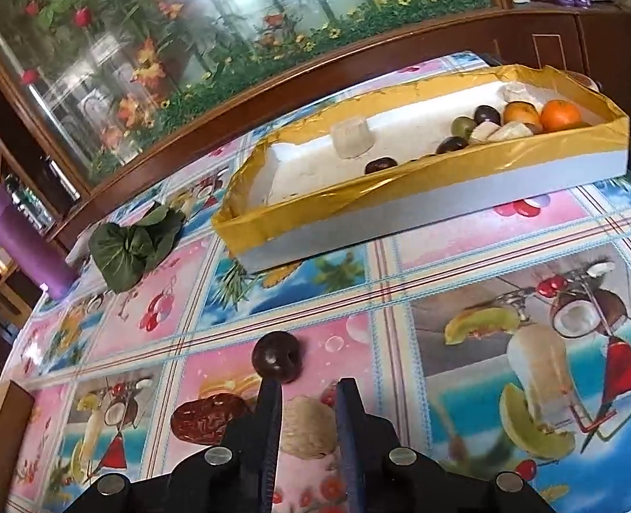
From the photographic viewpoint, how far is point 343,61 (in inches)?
40.15

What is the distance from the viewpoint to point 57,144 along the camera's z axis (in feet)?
3.917

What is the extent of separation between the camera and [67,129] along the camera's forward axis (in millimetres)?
1199

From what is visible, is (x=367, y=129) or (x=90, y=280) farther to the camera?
(x=90, y=280)

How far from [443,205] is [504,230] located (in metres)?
0.040

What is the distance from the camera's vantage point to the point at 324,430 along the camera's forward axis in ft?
0.474

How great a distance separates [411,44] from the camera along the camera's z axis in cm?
97.3

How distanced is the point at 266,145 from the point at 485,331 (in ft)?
0.965

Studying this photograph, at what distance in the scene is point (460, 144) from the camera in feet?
0.776

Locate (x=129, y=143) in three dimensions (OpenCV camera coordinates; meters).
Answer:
(-0.747, -0.479, 1.249)

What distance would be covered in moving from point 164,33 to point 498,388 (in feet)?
4.515

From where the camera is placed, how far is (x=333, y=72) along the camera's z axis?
3.435ft

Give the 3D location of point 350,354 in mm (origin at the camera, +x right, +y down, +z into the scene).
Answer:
(18, 49, 172)

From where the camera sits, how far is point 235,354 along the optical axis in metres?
0.205

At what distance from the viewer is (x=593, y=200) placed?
0.555 ft

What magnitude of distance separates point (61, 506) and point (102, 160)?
148.6 centimetres

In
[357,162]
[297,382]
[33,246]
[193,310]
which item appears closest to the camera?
[297,382]

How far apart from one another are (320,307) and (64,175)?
5.410 feet

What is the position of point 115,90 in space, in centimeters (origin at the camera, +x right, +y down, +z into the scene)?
(-76.2, -67.1, 111.1)

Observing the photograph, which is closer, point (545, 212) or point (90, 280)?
point (545, 212)

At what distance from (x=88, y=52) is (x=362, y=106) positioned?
1.303m

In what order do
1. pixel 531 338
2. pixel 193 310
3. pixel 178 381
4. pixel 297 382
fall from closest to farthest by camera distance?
1. pixel 531 338
2. pixel 297 382
3. pixel 178 381
4. pixel 193 310

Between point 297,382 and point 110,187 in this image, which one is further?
point 110,187
